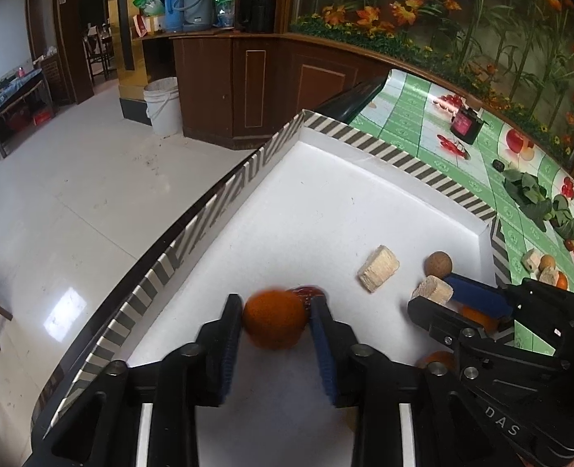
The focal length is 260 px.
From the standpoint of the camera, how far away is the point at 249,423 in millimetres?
102

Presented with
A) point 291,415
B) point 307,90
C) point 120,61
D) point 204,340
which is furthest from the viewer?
point 120,61

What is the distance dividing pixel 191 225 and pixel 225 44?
128.8cm

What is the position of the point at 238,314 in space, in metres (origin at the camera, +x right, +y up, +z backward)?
(-0.021, -0.034, -0.104)

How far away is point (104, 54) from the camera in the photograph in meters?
2.343

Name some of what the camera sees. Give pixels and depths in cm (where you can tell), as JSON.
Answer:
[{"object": "red date", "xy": [311, 292]}, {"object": "white tray", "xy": [319, 187], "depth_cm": 21.0}, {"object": "blurred orange", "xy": [274, 318], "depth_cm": 10.4}]

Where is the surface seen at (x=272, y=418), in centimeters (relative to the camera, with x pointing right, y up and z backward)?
(-0.6, -9.4, -10.5)

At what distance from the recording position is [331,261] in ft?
0.555

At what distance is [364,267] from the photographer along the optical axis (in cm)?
16.0

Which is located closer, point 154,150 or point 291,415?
point 291,415

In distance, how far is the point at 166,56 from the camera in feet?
4.440

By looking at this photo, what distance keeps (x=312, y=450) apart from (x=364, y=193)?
19.8 cm

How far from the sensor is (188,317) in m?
0.129

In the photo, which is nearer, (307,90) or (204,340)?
(204,340)

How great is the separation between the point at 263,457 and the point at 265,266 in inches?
4.49

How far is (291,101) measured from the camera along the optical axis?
127.4cm

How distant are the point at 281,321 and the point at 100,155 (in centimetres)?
196.2

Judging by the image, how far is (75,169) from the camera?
1.315 meters
